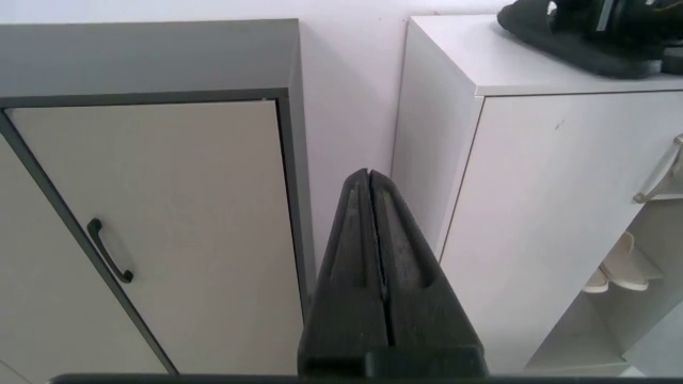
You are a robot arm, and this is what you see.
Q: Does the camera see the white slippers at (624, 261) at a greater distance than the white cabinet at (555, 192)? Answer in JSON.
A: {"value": true}
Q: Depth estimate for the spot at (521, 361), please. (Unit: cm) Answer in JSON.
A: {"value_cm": 60.9}
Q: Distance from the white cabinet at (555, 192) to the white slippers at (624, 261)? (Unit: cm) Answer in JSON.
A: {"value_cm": 36.6}
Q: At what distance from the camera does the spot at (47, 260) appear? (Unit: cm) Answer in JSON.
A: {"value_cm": 35.7}
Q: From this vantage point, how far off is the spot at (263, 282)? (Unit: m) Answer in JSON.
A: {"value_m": 0.400}
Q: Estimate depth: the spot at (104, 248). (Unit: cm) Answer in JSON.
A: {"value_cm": 33.7}
